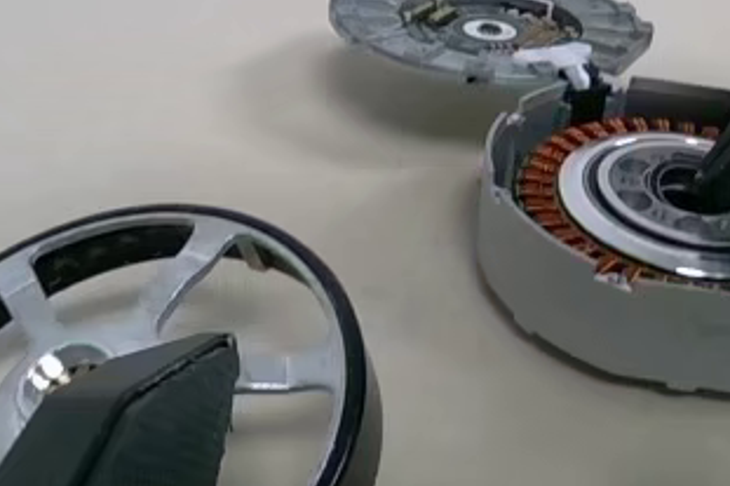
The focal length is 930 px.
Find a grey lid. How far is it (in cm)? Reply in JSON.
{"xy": [447, 17], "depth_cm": 26.3}
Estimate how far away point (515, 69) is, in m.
0.228
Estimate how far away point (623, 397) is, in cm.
18.0
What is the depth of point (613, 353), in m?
0.176
